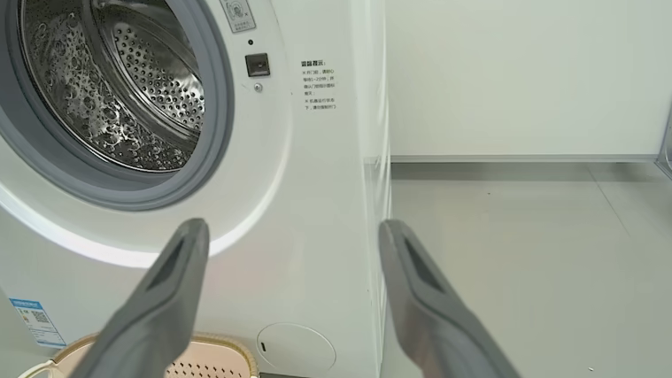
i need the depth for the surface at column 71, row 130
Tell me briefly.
Roughly 560 millimetres from the viewpoint.

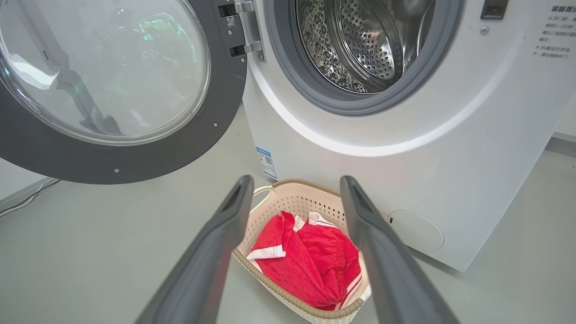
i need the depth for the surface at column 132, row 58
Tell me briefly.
Roughly 321 millimetres from the viewpoint.

